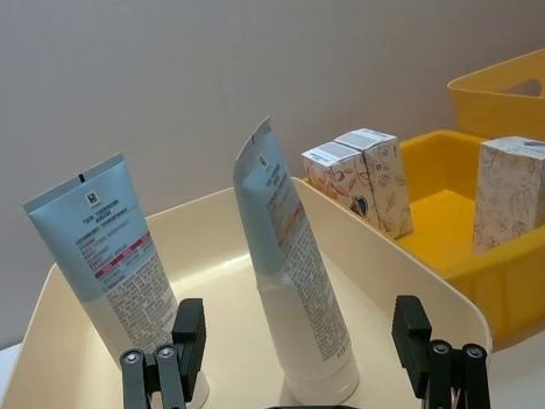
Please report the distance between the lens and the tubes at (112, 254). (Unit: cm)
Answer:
Around 27.2 cm.
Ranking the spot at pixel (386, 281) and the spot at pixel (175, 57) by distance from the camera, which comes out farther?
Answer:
I think the spot at pixel (175, 57).
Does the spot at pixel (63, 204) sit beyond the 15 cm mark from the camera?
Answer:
yes
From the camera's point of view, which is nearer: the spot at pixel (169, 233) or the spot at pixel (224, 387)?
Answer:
The spot at pixel (224, 387).
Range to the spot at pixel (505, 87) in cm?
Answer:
I'd estimate 52.1 cm.
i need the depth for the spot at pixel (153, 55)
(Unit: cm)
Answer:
About 43.1 cm.
